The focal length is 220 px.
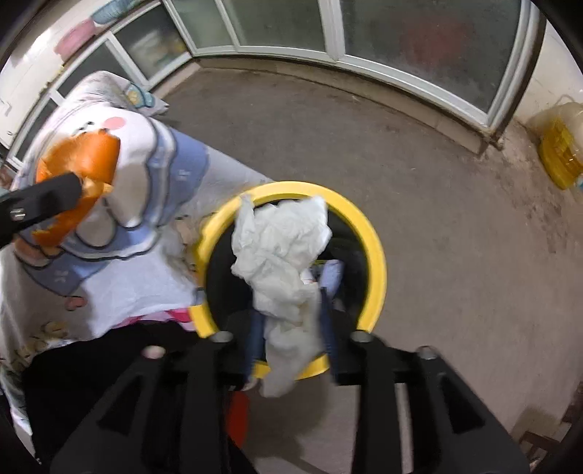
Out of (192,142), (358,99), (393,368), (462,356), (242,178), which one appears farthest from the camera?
(358,99)

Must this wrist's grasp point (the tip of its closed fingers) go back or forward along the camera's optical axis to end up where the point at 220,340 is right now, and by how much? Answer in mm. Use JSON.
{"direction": "back", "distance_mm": 52}

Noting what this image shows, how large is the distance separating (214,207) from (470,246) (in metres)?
0.635

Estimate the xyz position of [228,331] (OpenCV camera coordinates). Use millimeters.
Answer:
(-27, 39, 87)

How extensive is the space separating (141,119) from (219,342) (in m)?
0.185

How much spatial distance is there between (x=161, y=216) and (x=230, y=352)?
0.524 feet

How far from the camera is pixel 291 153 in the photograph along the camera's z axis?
69.8 cm

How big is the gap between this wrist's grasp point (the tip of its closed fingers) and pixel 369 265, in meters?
0.169

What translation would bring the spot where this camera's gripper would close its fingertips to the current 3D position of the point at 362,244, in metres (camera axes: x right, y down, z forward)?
(0.091, -0.029, 0.154)

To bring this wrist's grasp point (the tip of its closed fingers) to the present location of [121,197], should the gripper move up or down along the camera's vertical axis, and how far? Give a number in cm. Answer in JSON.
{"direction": "up", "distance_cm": 7.0}

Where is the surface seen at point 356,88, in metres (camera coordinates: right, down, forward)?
(0.253, -0.593, 0.720)

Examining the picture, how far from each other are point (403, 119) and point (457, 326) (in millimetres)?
708

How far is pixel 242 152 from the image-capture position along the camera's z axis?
746 mm

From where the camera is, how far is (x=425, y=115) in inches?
23.78

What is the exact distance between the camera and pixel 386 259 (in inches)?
20.80

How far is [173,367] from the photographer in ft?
0.205

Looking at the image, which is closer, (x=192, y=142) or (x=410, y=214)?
(x=192, y=142)

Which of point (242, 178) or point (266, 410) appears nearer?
point (242, 178)

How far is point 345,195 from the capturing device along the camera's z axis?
610mm

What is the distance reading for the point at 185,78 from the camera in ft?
3.832

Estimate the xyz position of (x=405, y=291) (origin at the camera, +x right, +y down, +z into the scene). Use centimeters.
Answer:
(27.9, 13.0, 49.3)

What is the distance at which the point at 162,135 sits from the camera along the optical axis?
15.9 centimetres

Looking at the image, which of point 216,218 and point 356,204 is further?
point 356,204

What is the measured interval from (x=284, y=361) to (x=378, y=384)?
78 mm

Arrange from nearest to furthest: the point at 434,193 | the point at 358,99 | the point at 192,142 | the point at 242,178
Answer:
the point at 192,142, the point at 242,178, the point at 434,193, the point at 358,99

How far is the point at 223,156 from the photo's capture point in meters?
0.246

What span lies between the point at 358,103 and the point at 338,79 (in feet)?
0.463
